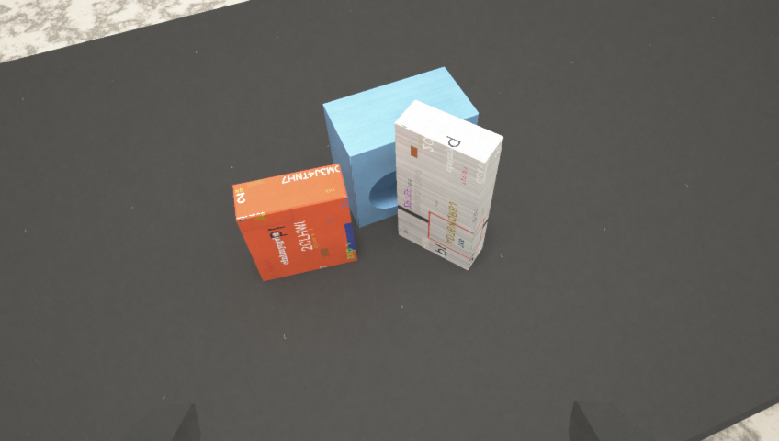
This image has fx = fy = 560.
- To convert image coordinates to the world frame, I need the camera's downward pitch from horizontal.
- 55 deg.
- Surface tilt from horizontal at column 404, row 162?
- 90 deg.
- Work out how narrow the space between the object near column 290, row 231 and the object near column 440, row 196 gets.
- 32 mm.
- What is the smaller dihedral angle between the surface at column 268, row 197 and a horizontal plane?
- 0 deg.
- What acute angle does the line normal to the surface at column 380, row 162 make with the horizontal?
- 0 deg.
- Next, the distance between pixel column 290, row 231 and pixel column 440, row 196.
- 92 mm.
